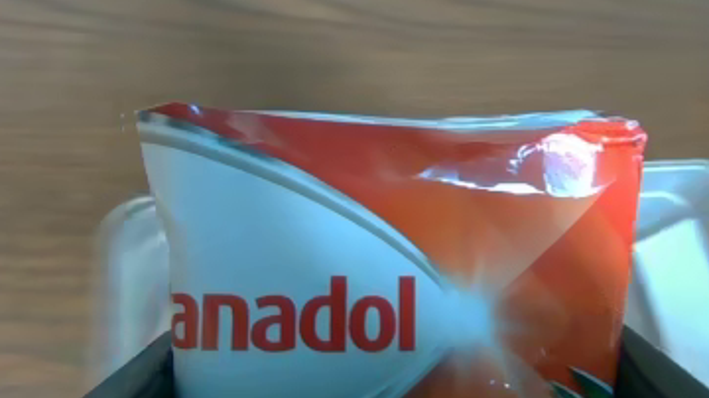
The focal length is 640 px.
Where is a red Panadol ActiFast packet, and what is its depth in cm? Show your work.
Location: (400, 249)
Endpoints: (172, 296), (623, 304)
Size in the image = √((623 − 172)² + (304 − 296)²) = 451 px
Physical size ≈ 5.6 cm
Depth = focal length × physical size ÷ size in the image = 640 × 5.6 ÷ 451 = 7.9 cm
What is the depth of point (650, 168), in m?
0.34
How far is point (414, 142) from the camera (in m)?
0.08
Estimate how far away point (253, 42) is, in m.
0.42
